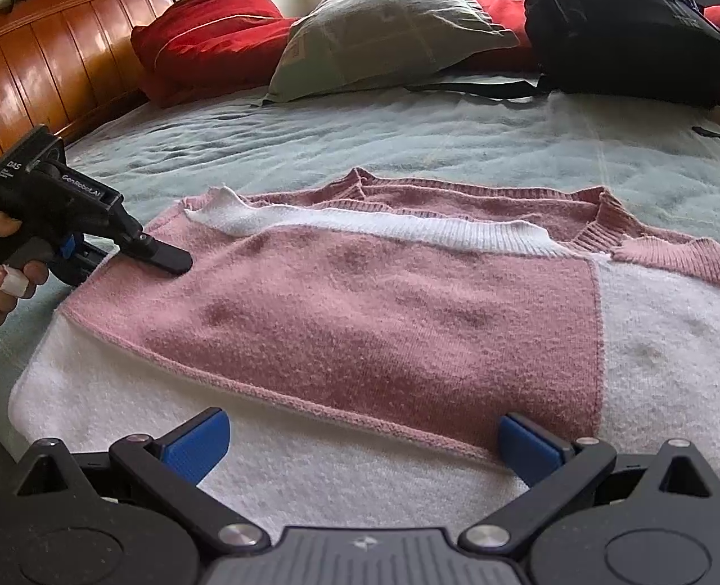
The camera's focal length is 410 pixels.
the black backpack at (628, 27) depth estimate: 39.6 centimetres
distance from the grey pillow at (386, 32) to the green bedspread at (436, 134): 33.3 centimetres
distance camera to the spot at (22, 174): 22.1 centimetres
